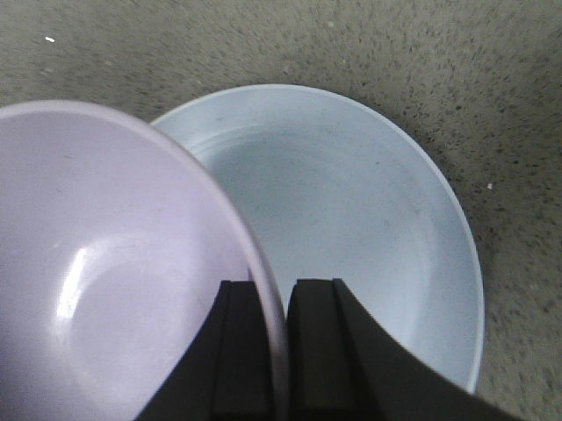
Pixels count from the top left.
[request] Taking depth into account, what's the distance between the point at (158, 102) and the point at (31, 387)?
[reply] I'd say 20.6 centimeters.
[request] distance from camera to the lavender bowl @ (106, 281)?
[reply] Roughly 15.3 centimeters from the viewpoint.
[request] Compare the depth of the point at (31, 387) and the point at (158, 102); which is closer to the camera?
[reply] The point at (31, 387) is the nearer one.
